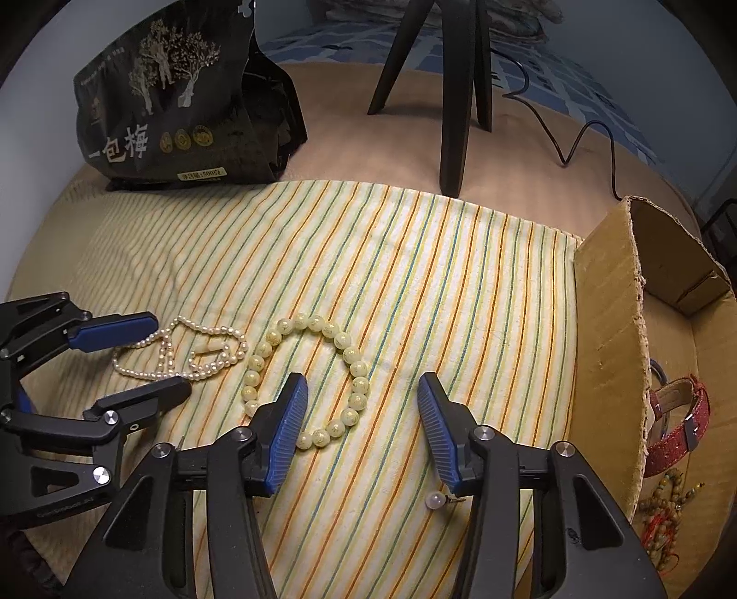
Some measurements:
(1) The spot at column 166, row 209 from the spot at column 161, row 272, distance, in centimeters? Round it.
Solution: 6 centimeters
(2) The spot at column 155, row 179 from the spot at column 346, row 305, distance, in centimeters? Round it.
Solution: 20 centimeters
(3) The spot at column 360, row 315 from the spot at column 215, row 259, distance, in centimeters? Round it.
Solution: 9 centimeters
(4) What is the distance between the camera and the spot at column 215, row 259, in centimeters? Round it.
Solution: 15 centimeters
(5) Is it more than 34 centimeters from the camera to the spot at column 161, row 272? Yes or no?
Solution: No
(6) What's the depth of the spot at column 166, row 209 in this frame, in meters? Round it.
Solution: 0.17 meters
